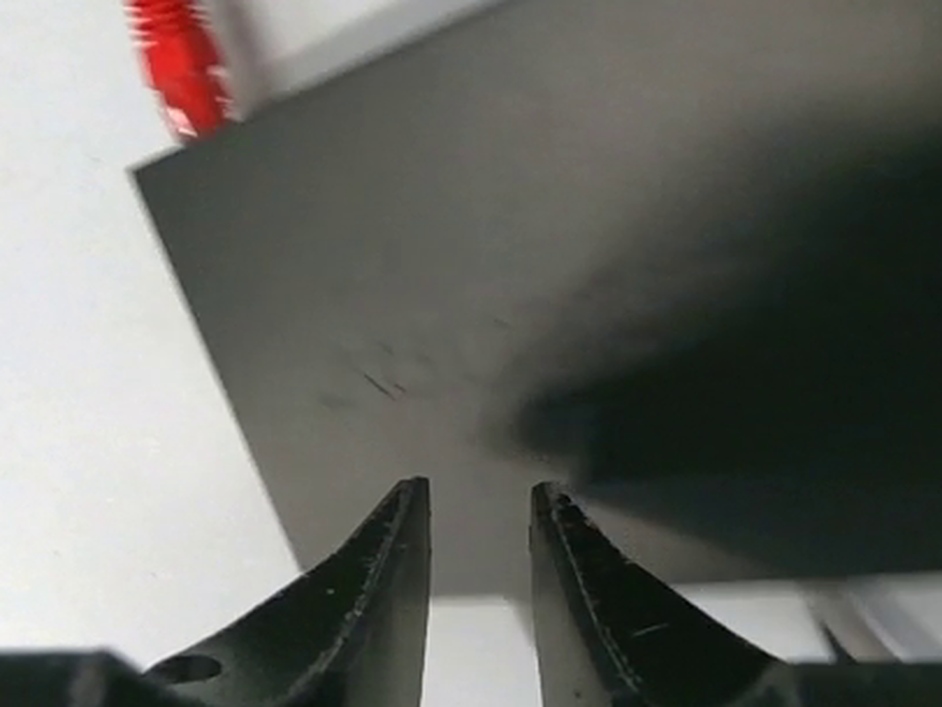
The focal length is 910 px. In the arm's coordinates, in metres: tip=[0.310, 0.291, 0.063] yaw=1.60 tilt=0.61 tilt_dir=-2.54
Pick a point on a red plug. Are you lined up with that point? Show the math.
Red plug: at (179, 52)
Where the gripper would land if it went straight down: (506, 461)
Gap right in the picture ~ -0.071 m
Gap up in the picture ~ 0.068 m
Picture right, in the arm's axes = (cos(yaw), sin(yaw)) = (cos(1.60), sin(1.60)) = (-0.029, 1.000)
Picture up, in the arm's axes = (-sin(yaw), cos(yaw)) = (-1.000, -0.029)
Move = gap right * picture right + gap up * picture up = -0.071 * (-0.029, 1.000) + 0.068 * (-1.000, -0.029) = (-0.066, -0.073) m
Target = tip + move = (0.310, 0.291) + (-0.066, -0.073) = (0.244, 0.218) m
Distance to move = sqrt((-0.066)**2 + (-0.073)**2) = 0.098 m
Lined up (within 0.02 m)? 0.098 >= 0.02, so no
